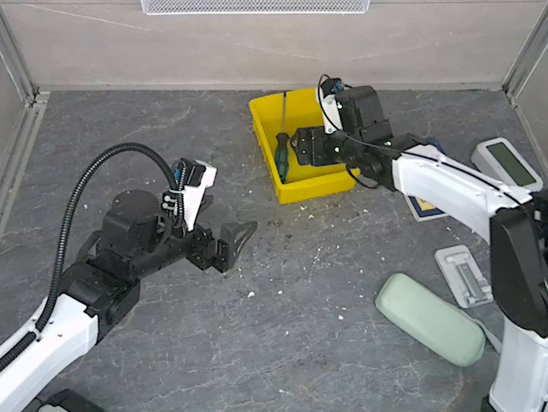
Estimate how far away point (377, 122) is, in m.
0.758
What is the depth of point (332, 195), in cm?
103.8
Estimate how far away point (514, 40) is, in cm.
118.2
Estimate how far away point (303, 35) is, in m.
1.166
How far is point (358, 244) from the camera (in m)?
0.974
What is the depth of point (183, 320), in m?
0.876
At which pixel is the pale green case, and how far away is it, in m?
(460, 338), 0.831 m
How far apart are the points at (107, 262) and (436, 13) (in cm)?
87.1
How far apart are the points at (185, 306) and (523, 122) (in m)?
0.915
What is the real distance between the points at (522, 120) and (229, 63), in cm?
72.8
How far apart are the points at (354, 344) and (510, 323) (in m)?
0.340
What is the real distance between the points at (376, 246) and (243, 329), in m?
0.297
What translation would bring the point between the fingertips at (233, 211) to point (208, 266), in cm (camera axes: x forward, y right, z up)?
-7.9, -3.1, -6.4
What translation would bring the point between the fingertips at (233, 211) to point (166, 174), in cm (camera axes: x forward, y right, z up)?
-13.5, -8.1, 6.8
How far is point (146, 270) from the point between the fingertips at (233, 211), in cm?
17.8
